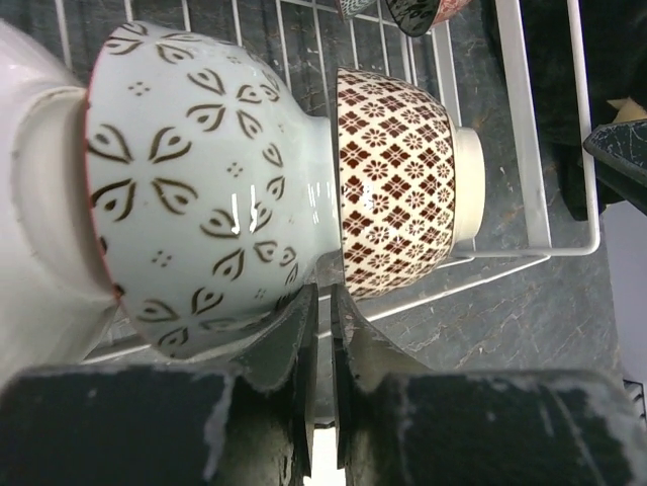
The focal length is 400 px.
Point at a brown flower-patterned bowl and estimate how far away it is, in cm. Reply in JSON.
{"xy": [411, 169], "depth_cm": 14.6}
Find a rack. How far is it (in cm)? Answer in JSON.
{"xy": [540, 248], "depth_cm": 24.3}
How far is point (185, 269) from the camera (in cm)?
9.9
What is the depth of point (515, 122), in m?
0.25
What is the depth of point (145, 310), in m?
0.10
